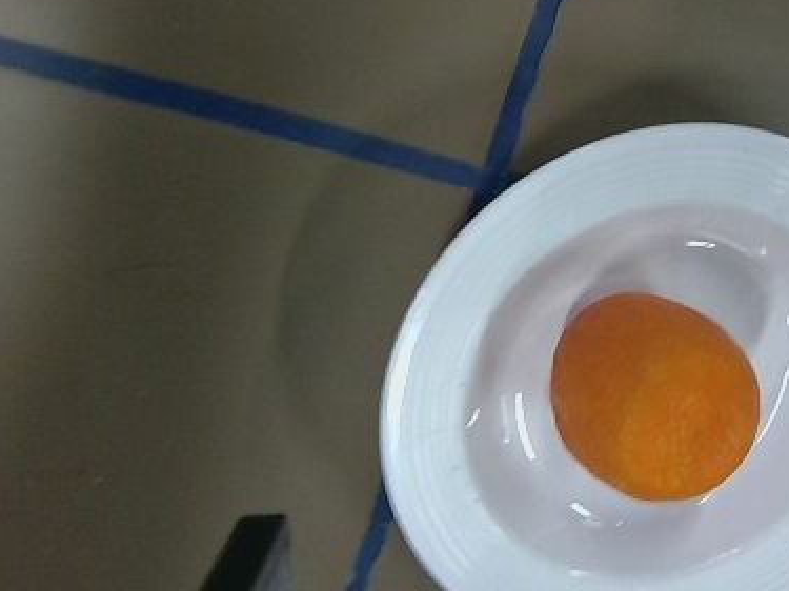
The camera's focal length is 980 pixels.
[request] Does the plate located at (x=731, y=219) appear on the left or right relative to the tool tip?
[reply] Right, as far as I can tell.
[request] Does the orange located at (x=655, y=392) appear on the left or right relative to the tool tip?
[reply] Right, as far as I can tell.
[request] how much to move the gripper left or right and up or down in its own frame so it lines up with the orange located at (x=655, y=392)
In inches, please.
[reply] It's 1.5 in right and 1.1 in down in the gripper's frame.
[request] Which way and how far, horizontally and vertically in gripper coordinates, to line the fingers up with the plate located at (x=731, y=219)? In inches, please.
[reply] The in-plane displacement from the gripper axis to the plate located at (x=731, y=219) amounts to 2.8 in right and 0.9 in up.
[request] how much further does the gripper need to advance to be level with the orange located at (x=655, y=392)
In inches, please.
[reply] Around 6.5 in forward.
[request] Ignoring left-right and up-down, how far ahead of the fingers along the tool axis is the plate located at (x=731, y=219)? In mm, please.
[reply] Looks like 212 mm.
